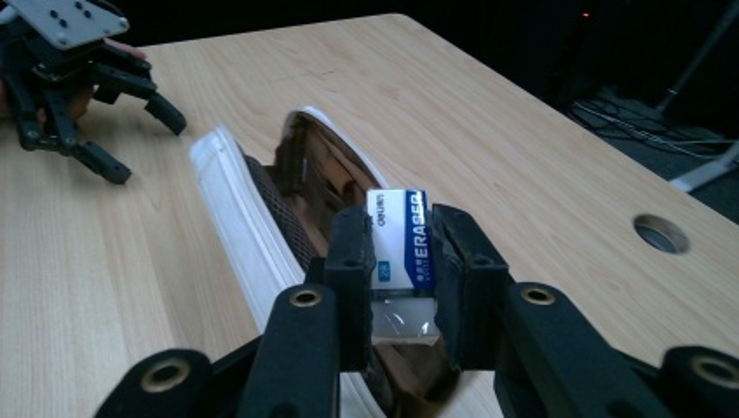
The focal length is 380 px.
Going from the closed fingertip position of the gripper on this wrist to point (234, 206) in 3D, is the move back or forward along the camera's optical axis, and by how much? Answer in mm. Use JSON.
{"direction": "forward", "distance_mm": 88}

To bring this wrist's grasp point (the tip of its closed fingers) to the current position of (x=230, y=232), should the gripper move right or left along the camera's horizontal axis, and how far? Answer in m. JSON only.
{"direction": "left", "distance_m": 0.080}

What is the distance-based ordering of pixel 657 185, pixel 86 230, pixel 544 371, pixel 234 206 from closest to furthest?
pixel 544 371
pixel 234 206
pixel 86 230
pixel 657 185

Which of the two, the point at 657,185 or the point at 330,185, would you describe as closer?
the point at 330,185

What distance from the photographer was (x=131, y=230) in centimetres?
30.0

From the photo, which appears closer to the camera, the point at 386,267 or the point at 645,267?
the point at 386,267

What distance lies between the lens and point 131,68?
353 millimetres

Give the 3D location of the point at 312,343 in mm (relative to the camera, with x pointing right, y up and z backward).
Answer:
(-8, -21, -57)

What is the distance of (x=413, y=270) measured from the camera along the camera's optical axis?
0.100 meters

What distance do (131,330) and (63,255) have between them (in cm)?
9.2

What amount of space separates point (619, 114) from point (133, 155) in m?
2.500

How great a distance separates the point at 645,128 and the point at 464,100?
2162mm

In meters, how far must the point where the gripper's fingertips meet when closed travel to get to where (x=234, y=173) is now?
0.132

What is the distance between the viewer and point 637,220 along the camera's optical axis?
0.362 metres

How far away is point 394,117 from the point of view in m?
0.443

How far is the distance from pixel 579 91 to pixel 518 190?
2.244m

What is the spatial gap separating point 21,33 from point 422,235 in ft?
1.150

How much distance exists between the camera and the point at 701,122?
2120 millimetres

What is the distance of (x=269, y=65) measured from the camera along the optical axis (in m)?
0.501

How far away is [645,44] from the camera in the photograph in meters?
2.130

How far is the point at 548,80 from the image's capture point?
1.994m

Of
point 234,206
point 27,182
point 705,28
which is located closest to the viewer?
point 234,206

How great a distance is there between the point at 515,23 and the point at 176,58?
180.6 cm

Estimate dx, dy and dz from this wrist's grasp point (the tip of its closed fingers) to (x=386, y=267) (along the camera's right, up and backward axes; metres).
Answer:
(-0.004, -0.009, 0.012)

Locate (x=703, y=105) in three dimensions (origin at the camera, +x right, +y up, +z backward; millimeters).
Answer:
(1844, 570, -2075)

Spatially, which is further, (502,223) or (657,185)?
(657,185)

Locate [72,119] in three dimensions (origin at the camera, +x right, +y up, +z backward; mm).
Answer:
(-244, 74, -310)
